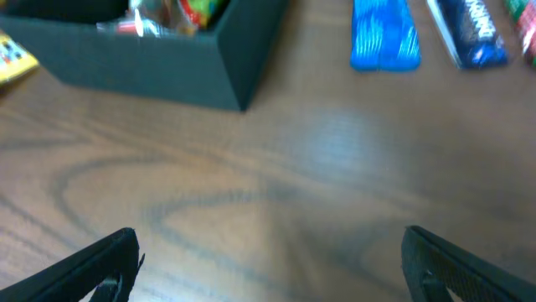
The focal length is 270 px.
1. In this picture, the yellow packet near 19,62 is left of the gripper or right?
left
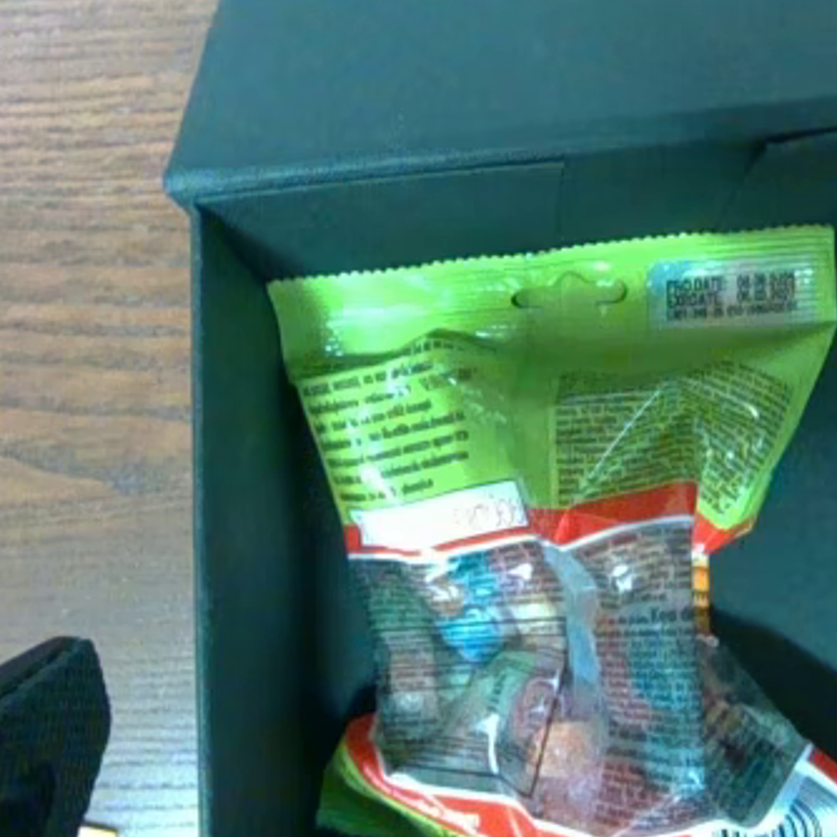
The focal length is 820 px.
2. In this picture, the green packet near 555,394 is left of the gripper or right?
right
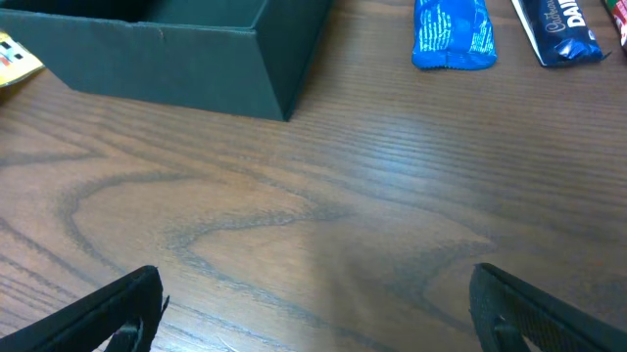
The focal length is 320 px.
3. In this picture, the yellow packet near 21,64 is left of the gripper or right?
left
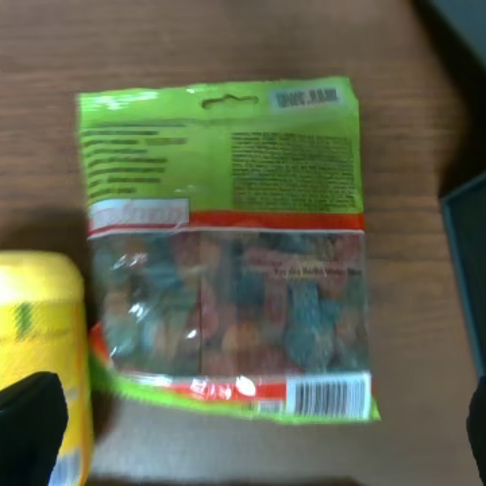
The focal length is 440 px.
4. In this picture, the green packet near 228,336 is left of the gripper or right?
left
